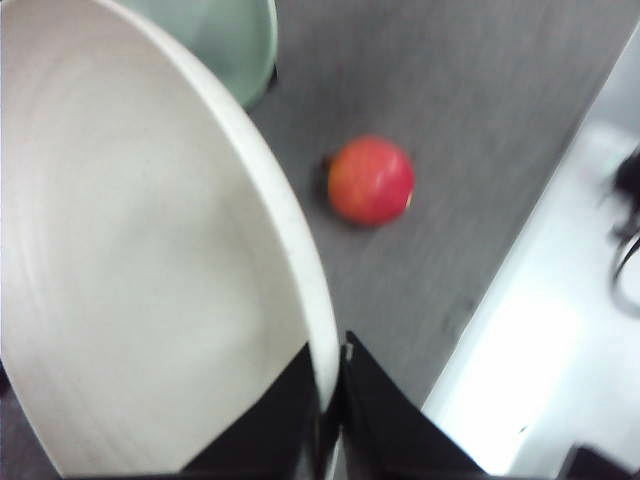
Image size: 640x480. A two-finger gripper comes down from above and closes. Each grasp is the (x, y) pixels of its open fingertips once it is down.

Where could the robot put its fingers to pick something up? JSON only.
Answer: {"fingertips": [[323, 176], [418, 193]]}

